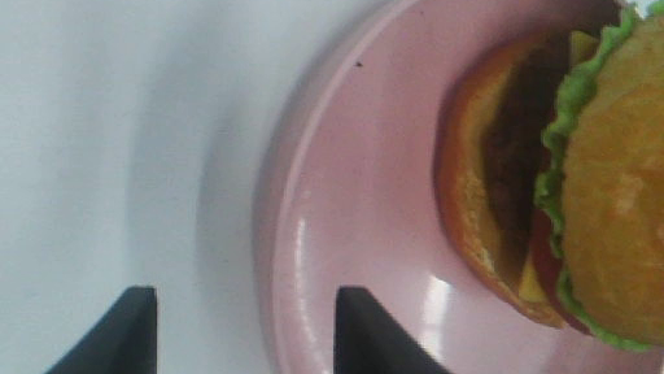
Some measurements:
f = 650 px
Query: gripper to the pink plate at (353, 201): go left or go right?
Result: Right
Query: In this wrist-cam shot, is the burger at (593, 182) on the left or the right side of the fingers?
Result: Right
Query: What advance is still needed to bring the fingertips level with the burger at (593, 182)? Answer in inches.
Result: About 2.5 inches
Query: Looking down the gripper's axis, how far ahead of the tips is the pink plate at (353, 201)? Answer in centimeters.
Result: About 10.6 centimeters
